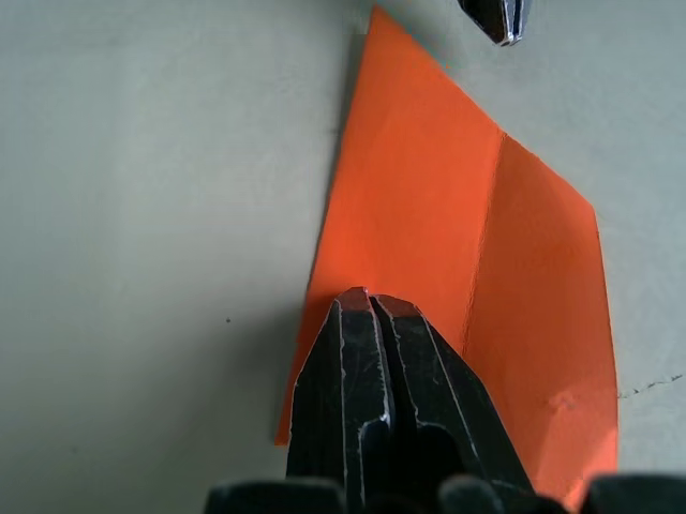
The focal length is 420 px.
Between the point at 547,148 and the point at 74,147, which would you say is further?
the point at 547,148

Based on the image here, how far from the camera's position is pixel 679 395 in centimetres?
11.6

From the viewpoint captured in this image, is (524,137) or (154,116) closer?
(154,116)

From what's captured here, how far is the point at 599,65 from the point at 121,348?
19.1 centimetres

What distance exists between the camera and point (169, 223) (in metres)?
0.104

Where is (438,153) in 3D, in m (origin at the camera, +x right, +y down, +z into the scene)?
(0.028, -0.029, 0.122)

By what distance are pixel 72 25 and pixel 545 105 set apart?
159mm

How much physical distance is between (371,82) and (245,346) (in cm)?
8.8

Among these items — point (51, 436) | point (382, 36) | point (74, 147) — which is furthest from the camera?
point (382, 36)

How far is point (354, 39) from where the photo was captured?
140mm

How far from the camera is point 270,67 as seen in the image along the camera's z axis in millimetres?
130

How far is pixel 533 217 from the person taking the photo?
0.121 metres

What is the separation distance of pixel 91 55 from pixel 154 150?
4.0 centimetres

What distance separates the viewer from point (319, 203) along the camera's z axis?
0.111 m

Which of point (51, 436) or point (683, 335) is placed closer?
point (51, 436)

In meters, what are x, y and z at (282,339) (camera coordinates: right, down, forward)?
(-0.014, 0.020, 0.098)

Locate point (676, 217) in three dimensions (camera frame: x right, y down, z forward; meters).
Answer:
(0.114, -0.012, 0.141)

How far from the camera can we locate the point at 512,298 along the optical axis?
111mm

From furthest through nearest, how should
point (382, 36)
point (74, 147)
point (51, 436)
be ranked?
point (382, 36), point (74, 147), point (51, 436)

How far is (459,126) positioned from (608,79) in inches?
3.21

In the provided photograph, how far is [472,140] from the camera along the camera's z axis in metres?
0.127

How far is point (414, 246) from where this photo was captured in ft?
0.360
